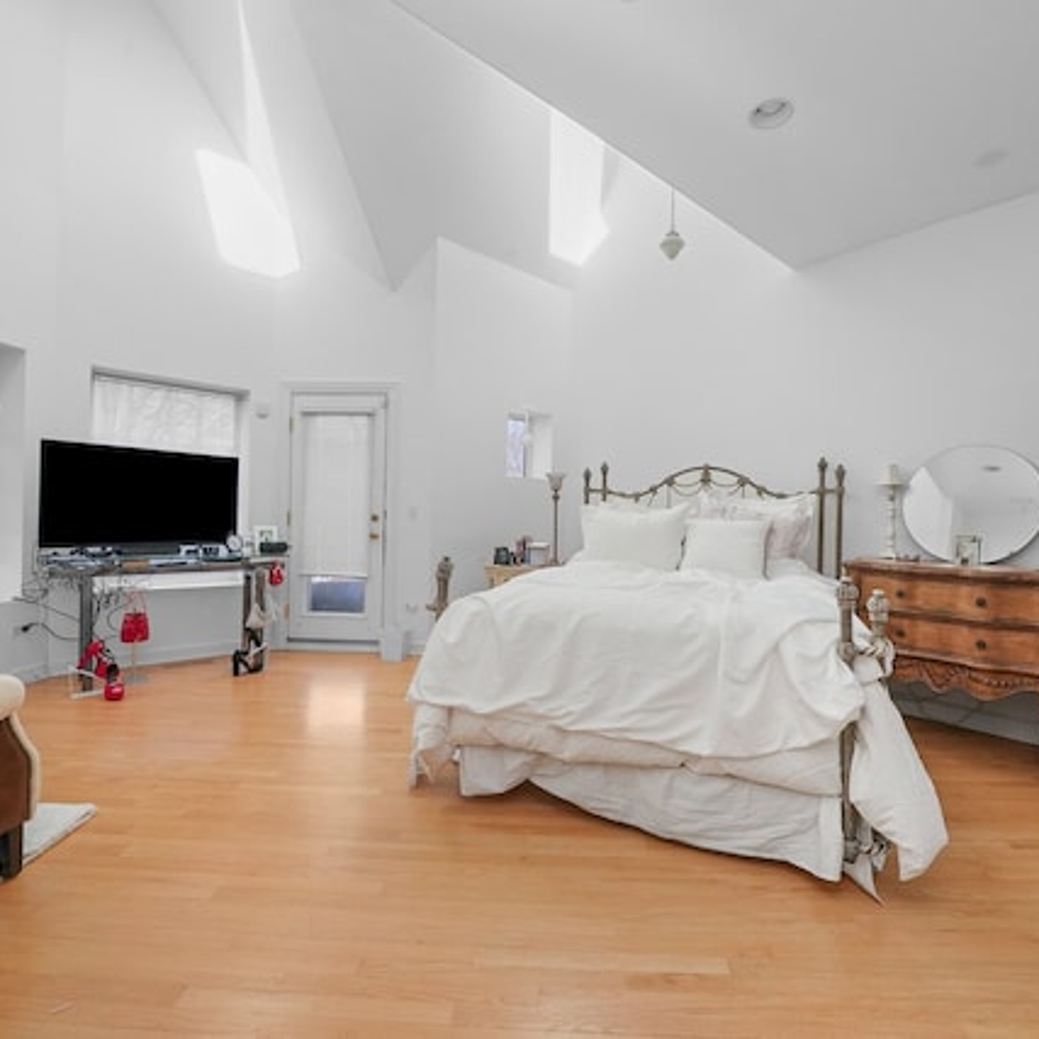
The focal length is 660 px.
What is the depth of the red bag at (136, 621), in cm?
437.5
